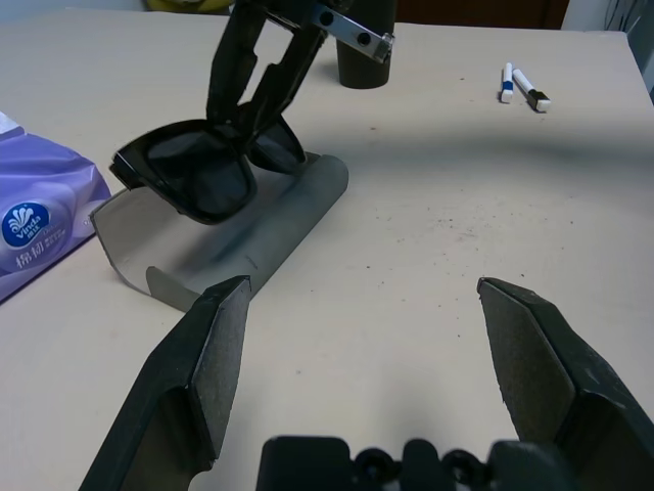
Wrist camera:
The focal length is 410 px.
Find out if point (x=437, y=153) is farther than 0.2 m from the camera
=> yes
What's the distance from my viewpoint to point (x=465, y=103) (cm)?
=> 41.5
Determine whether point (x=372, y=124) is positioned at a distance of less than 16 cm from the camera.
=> no
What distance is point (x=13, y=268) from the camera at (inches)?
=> 9.2
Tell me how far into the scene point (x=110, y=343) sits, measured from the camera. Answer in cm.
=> 21.0
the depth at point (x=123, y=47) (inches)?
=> 26.6
